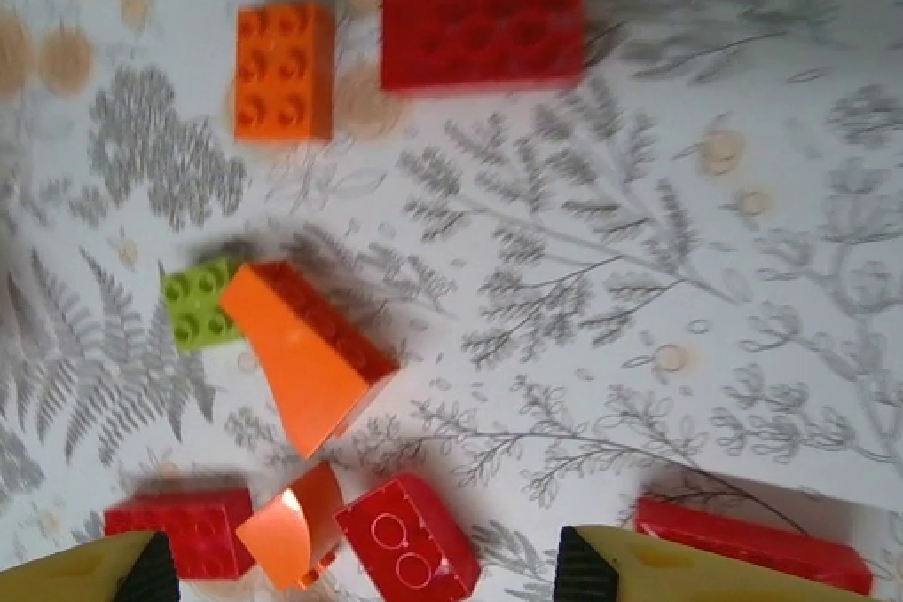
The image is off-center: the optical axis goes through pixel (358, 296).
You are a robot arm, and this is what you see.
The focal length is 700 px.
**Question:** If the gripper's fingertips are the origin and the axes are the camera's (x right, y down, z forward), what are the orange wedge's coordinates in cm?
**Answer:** (-1.8, -1.7, 14.7)

